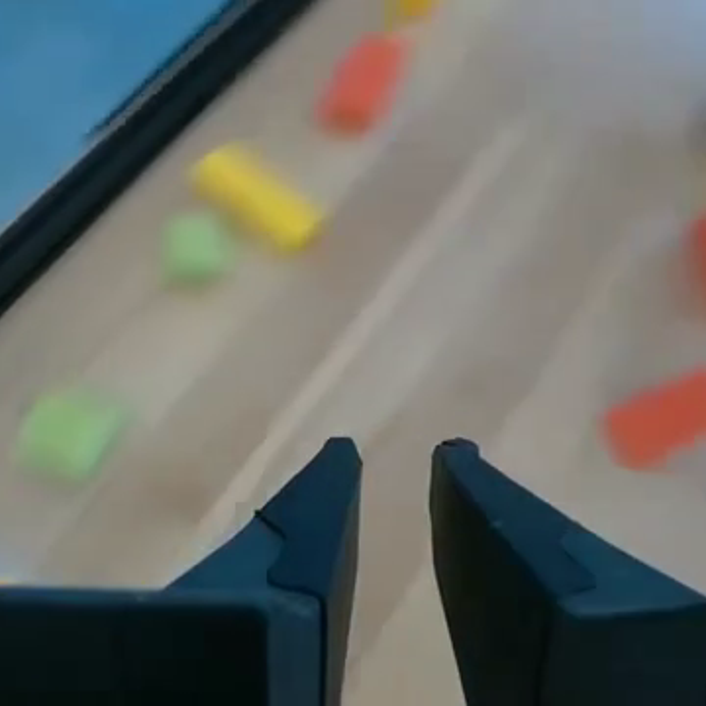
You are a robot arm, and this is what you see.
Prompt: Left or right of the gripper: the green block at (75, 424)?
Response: Left.

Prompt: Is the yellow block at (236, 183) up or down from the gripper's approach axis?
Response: Shift up.

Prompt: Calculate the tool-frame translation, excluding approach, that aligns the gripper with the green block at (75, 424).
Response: It's 12.3 centimeters left and 6.5 centimeters down.

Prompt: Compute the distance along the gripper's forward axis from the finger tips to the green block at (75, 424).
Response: Roughly 15.2 centimeters ahead of the tips.

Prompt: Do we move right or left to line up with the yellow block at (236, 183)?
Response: Should be left.

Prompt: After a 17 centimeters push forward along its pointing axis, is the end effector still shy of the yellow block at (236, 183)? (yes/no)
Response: Yes.

